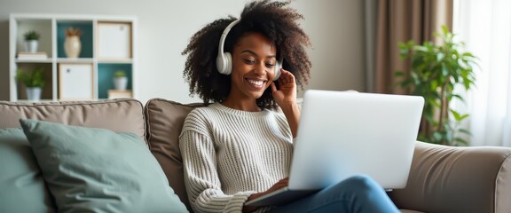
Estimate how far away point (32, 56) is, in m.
4.13
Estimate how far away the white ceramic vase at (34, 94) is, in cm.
418.0
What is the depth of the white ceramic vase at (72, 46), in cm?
419.5
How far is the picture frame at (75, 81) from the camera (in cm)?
417.2
